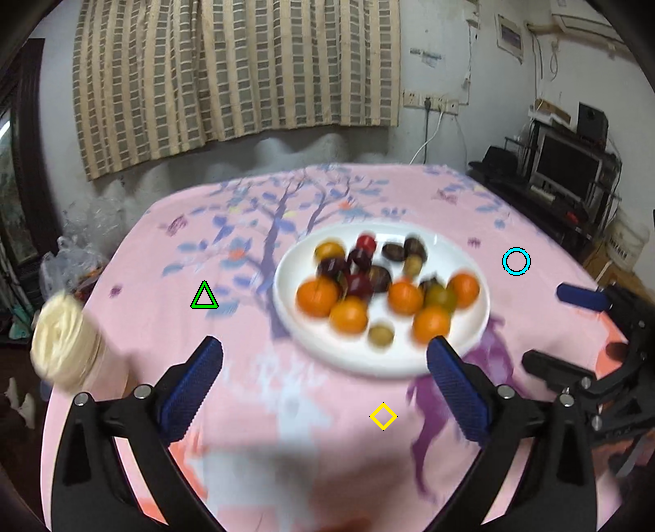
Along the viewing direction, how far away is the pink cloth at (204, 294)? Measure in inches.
12.1
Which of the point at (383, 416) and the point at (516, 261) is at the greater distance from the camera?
point at (516, 261)
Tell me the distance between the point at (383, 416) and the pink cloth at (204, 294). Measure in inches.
10.2
